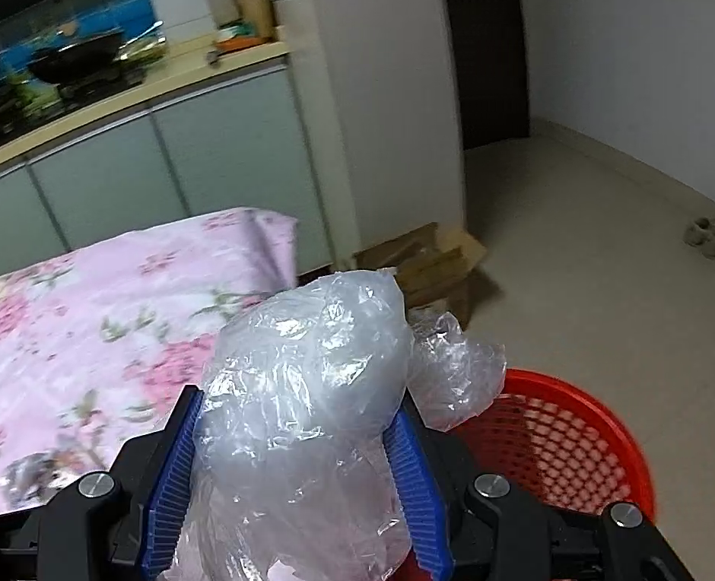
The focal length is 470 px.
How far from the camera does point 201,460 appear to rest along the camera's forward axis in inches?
3.75

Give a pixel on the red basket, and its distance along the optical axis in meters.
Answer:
(566,446), 0.310 meters

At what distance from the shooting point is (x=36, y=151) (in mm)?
959

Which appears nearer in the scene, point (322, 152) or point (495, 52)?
point (322, 152)

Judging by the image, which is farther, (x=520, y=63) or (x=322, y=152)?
(x=520, y=63)

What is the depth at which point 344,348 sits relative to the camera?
10.0cm

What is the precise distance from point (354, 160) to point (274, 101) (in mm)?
308

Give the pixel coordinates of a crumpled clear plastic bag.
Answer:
(315, 431)

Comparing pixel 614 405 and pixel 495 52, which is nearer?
pixel 614 405

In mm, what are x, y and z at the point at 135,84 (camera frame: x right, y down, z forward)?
(-579, -557, 1062)

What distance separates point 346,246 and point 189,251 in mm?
833

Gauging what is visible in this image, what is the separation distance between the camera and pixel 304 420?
3.73 inches

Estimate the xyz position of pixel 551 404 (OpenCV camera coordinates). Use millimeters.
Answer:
(140, 81, 308)

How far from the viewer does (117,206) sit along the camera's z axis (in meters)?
1.13

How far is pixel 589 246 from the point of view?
1.48 metres

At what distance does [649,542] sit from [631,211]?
189.9 centimetres

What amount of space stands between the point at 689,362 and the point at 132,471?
136.0 cm

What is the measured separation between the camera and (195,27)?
55.50 inches

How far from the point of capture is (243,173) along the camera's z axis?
123.7cm
